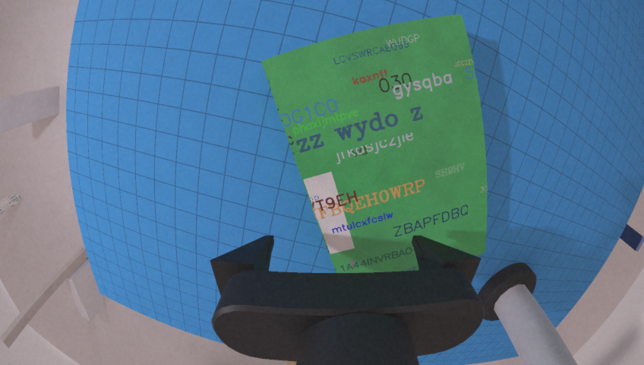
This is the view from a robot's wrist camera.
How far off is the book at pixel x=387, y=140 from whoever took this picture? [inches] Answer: Roughly 6.8 inches from the viewpoint.
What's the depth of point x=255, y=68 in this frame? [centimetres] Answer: I'd estimate 18.2 centimetres.
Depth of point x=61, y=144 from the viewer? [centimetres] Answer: It's roughly 92.5 centimetres from the lens.
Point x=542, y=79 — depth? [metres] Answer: It's 0.175 metres away.
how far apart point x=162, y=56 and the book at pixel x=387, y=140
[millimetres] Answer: The distance is about 191 millimetres.
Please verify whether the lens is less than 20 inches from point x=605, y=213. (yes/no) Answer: Yes
